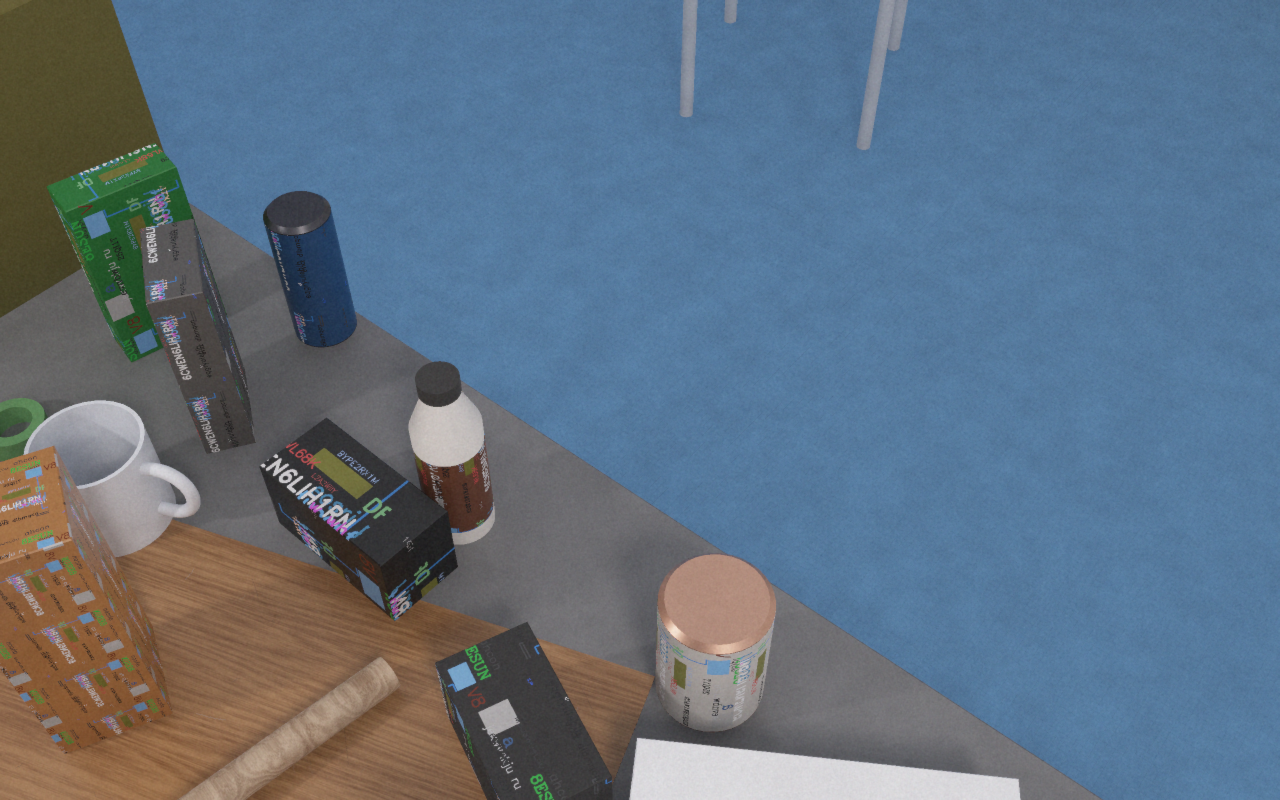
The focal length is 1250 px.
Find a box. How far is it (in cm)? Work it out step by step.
Position in the image: (196, 334)
Endpoints: (157, 226), (233, 447)
Span in pixels = sqrt((233 - 157)^2 + (447 - 226)^2) = 234 px
Real span ≈ 18.3 cm
Distance from the camera = focal length * real span / span in pixels = 1250 * 18.3 / 234 = 97.8 cm
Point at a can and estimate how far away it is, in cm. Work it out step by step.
Position in the image: (713, 641)
Endpoints: (656, 640), (770, 644)
Span in pixels = sqrt((770 - 656)^2 + (644 - 640)^2) = 114 px
Real span ≈ 7.1 cm
Distance from the camera = focal length * real span / span in pixels = 1250 * 7.1 / 114 = 77.9 cm
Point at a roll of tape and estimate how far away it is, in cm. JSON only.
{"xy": [16, 416], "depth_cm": 101.0}
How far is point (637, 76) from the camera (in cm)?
275.0
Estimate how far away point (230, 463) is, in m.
0.989
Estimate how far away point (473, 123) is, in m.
2.634
